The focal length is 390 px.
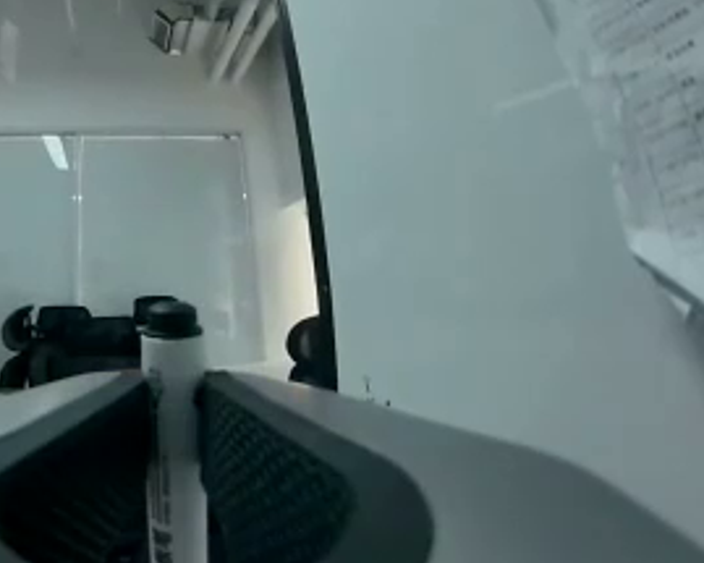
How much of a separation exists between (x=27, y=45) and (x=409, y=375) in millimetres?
3012

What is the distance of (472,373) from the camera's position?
296 mm

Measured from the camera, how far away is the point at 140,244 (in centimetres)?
221.6

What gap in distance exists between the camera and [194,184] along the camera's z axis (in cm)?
240.2

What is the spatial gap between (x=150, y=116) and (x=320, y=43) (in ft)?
7.889

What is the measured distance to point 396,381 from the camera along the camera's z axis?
34.8 centimetres

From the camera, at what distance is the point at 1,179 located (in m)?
1.702

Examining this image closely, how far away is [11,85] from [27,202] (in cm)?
86.7

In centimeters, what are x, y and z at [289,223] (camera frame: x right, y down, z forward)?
(-41.8, -39.1, 274.7)

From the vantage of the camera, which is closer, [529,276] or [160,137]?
[529,276]

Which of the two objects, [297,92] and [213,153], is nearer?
[297,92]

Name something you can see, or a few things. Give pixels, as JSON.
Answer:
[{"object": "marker", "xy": [168, 506]}]

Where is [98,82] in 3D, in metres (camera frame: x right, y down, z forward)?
(-1.610, -1.314, 2.012)

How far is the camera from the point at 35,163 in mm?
1821

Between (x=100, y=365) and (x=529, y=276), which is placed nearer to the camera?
(x=529, y=276)

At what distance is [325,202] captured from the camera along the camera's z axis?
38.9 cm

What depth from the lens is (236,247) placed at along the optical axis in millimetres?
2556

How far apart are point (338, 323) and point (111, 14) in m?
2.995
